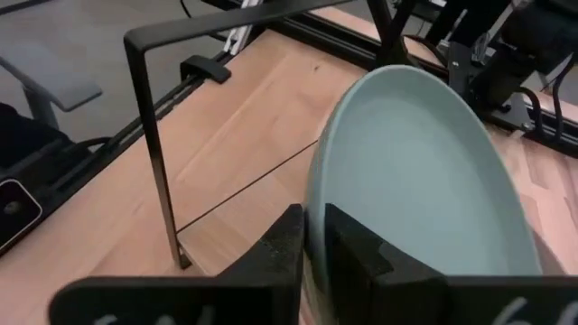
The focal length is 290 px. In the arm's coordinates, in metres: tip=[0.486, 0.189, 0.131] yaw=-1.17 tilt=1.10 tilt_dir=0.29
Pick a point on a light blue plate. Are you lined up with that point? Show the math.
Light blue plate: pixel (424, 171)
Where the gripper would land, going straight down: (315, 213)
Gap right in the image ≈ 0.076 m
Gap up in the image ≈ 0.050 m
Image right, in the arm's axes = (cos(yaw), sin(yaw)) = (cos(-1.17), sin(-1.17)) = (0.390, -0.921)
Image up, in the arm's axes = (-sin(yaw), cos(yaw)) = (0.921, 0.390)
Move = gap right × image right + gap up × image up = 0.076 × (0.390, -0.921) + 0.050 × (0.921, 0.390) = (0.076, -0.050) m
New position = tip + move = (0.486, 0.189) + (0.076, -0.050) = (0.562, 0.139) m
Length of the move = √(0.076² + (-0.050)²) = 0.091 m
Lined up (within 0.02 m)? 0.091 ≥ 0.02, so no
